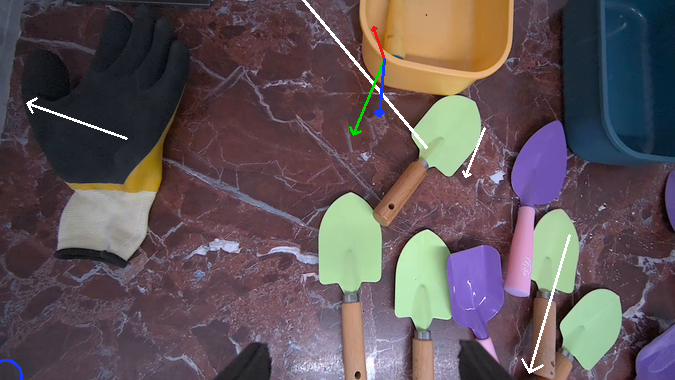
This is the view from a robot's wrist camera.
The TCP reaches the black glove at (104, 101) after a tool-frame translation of 9.4in to the left, 2.6in up and 7.6in forward.
